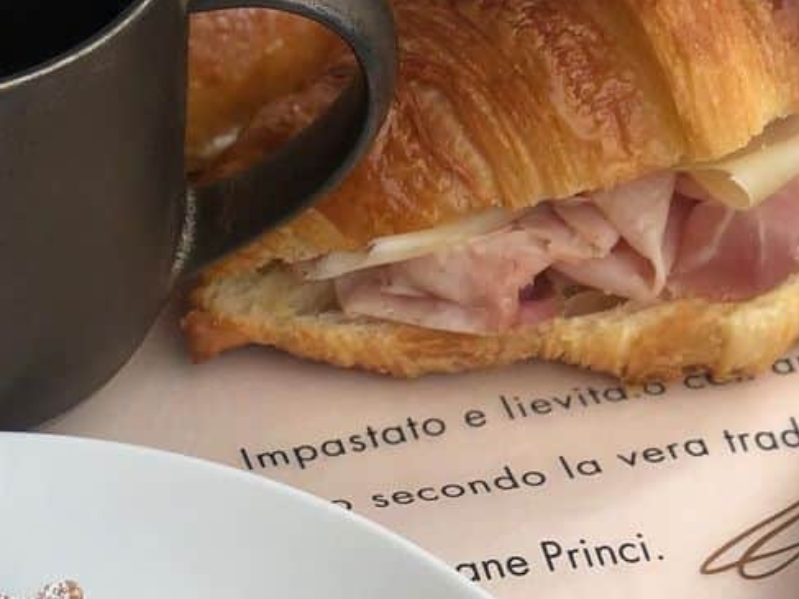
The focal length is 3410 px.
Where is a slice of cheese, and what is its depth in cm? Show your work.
Pixel: (407, 243)
Edges: (299, 273), (520, 212)
Apparent size = sqrt((520 - 299)^2 + (273 - 212)^2) = 229 px
Real size: about 3.4 cm
Distance = focal length * real size / apparent size = 3410 * 3.4 / 229 = 50.6 cm
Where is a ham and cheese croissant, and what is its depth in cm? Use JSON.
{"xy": [645, 122], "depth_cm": 49.5}
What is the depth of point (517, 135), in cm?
49.6
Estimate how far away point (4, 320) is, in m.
0.473
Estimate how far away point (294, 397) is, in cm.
51.3
